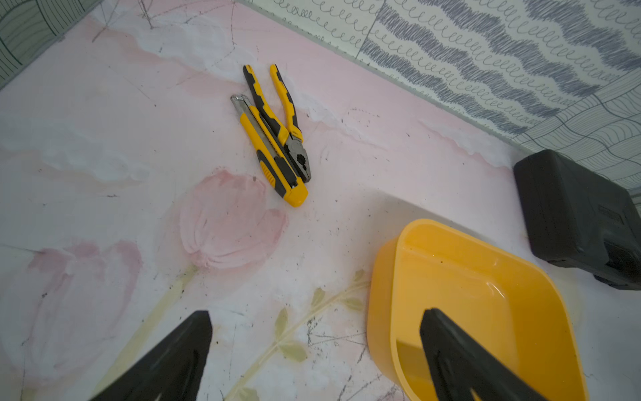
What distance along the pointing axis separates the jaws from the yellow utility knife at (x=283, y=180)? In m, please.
In the gripper's forward direction, the gap from the tips to the yellow utility knife at (x=283, y=180) measures 0.181 metres.
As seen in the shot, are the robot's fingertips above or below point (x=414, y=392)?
In the shot, the robot's fingertips are above point (x=414, y=392).
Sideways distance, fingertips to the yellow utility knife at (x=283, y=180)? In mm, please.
The side offset from the fingertips to the yellow utility knife at (x=283, y=180) works out to 38 millimetres to the left.
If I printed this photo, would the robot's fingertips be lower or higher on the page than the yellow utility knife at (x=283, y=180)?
In the photo, the robot's fingertips appear lower than the yellow utility knife at (x=283, y=180).
